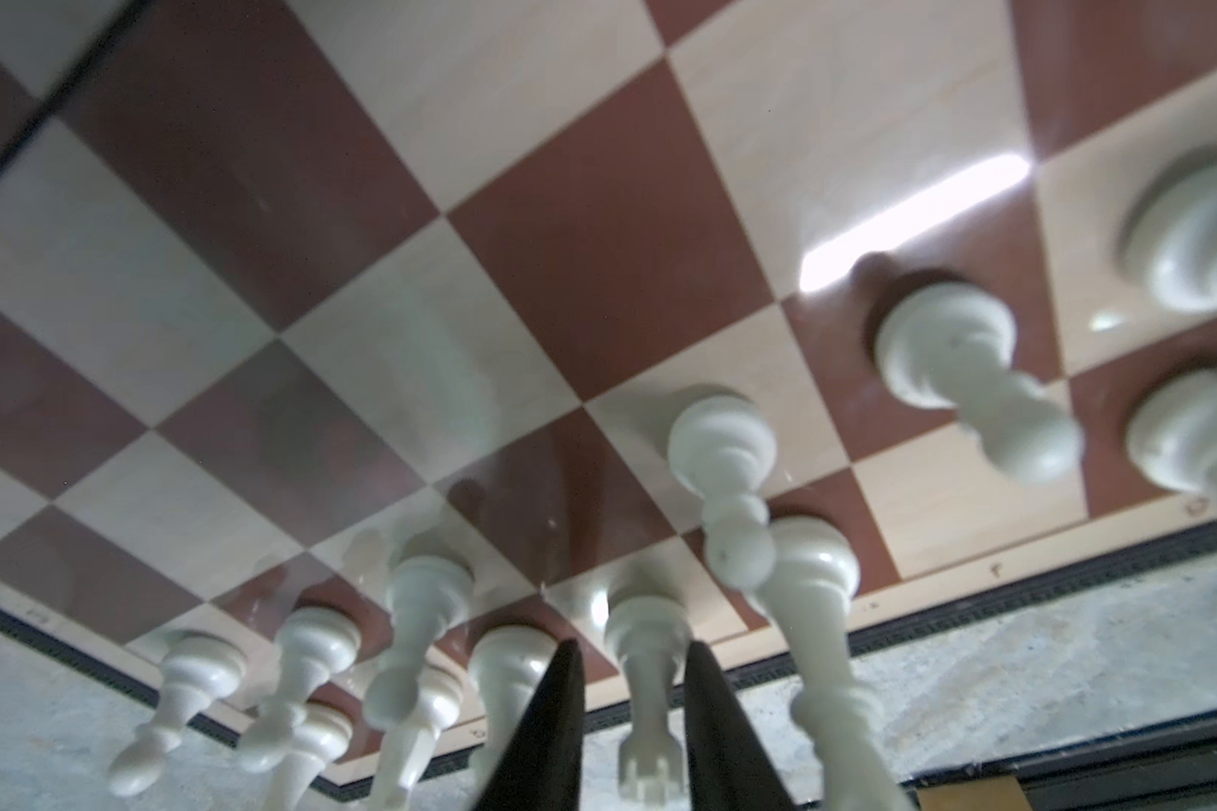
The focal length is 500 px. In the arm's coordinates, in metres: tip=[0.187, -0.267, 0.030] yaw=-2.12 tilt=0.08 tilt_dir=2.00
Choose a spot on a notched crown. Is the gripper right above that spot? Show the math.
Notched crown: at (645, 659)
Where the gripper would land: (626, 666)
Gap right in the picture: about 0.004 m
Gap up in the picture: about 0.003 m
Picture right, in the arm's axes = (cos(yaw), sin(yaw)) = (cos(-2.12), sin(-2.12)) = (-0.522, -0.853)
Picture up, in the arm's axes = (-sin(yaw), cos(yaw)) = (0.853, -0.522)
Move = gap right * picture right + gap up * picture up = 0.004 * (-0.522, -0.853) + 0.003 * (0.853, -0.522) = (0.000, -0.005) m
Target = tip + move = (0.187, -0.267) + (0.000, -0.005) = (0.187, -0.272) m
Distance to move = sqrt(0.000^2 + (-0.005)^2) = 0.005 m
Lined up (within 0.02 m)? 0.005 < 0.02, so yes
